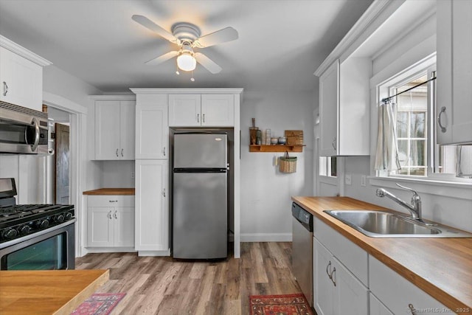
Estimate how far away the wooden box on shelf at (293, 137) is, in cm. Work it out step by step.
Opposite edges: (284, 136), (303, 136)
True size ≈ 30.3 cm
Size in pixels = 303 - 284 = 19 px
Focal length ≈ 250 px
Depth = focal length · true size / size in pixels = 250 · 30.3 / 19 = 398.7 cm
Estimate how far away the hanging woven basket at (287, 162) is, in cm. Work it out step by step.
Opposite edges: (286, 151), (286, 173)
True size ≈ 34.9 cm
Size in pixels = 173 - 151 = 22 px
Depth = focal length · true size / size in pixels = 250 · 34.9 / 22 = 396.6 cm
